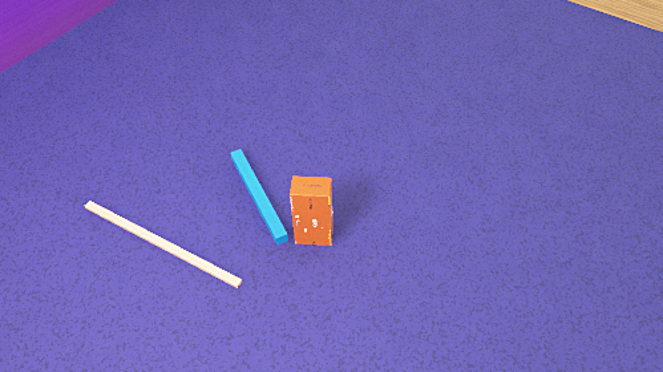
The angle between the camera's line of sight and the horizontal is 52°.
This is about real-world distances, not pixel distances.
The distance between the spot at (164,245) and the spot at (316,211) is 18.2 cm.
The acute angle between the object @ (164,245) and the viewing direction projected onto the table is 59°.
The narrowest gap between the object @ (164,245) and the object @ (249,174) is 5.6 cm.
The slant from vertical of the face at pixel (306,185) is 90°.
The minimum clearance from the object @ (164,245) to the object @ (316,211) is 7.1 cm.
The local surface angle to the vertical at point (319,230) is 0°.
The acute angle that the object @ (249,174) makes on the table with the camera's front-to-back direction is 26°.
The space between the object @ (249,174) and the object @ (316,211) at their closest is 0.8 cm.
